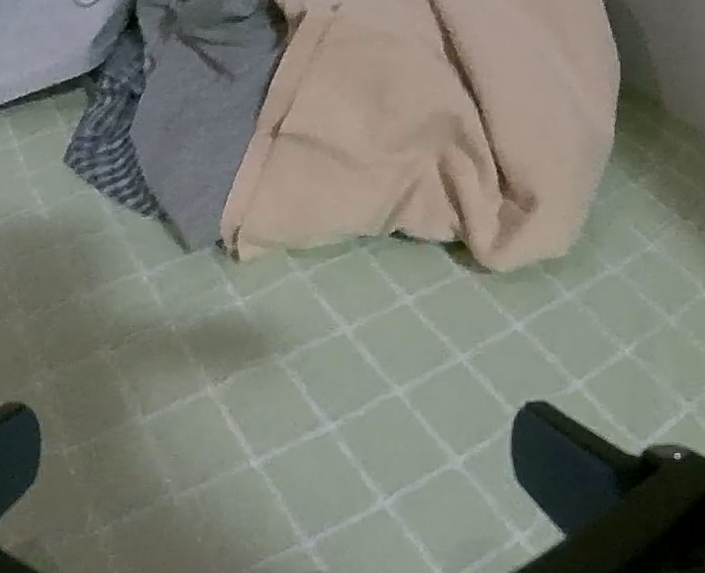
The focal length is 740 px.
Tell me how far into the scene the beige garment at <434, 54> sits, measured from the camera.
14.9 inches

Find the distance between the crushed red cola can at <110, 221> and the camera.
no crushed red cola can in view

i need the depth for the point at <444, 364>
13.8 inches

distance from camera to the point at <135, 505>?
11.5 inches

